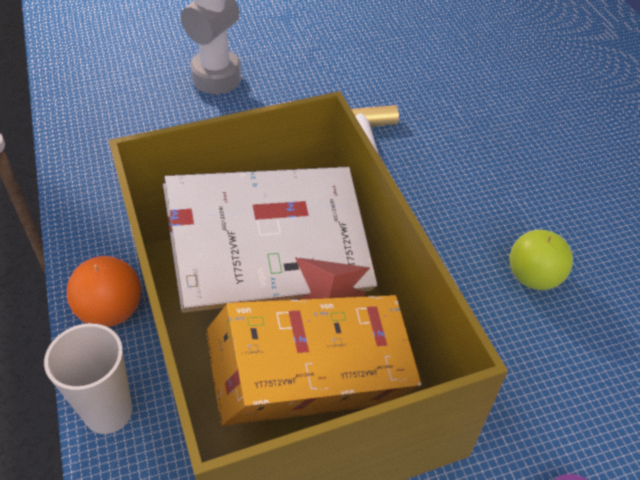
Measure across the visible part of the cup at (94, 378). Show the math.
Actual size ≈ 6.2 cm
Opposite edges: (56, 386), (126, 373)
Size in pixels = sqrt((126 - 56)^2 + (386 - 373)^2) = 71 px
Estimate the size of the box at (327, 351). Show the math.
Actual size ≈ 18.2 cm
Opposite edges: (212, 366), (408, 341)
Size in pixels = sqrt((408 - 212)^2 + (366 - 341)^2) = 198 px
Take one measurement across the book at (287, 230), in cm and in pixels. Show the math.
Actual size ≈ 19.8 cm
Opposite edges: (172, 244), (361, 222)
Size in pixels = sqrt((361 - 172)^2 + (244 - 222)^2) = 190 px
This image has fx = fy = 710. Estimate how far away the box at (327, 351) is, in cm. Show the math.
Distance = focal length * actual size / size in pixels = 710 * 18.2 / 198 = 65.3 cm
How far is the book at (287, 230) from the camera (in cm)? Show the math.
Distance = focal length * actual size / size in pixels = 710 * 19.8 / 190 = 74.0 cm
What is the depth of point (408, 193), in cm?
94.2
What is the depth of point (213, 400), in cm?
73.9
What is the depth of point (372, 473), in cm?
64.7
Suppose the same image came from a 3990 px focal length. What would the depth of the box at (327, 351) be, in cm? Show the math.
Distance = focal length * actual size / size in pixels = 3990 * 18.2 / 198 = 366.8 cm
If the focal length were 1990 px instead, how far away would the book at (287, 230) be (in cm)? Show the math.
Distance = focal length * actual size / size in pixels = 1990 * 19.8 / 190 = 207.4 cm
